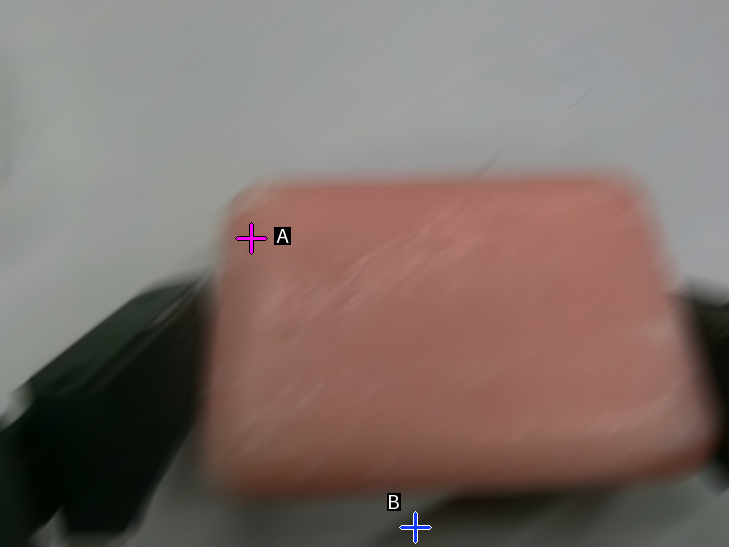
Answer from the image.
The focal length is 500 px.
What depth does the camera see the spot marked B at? 9.0 cm
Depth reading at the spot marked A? 7.5 cm
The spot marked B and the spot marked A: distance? 6.0 cm
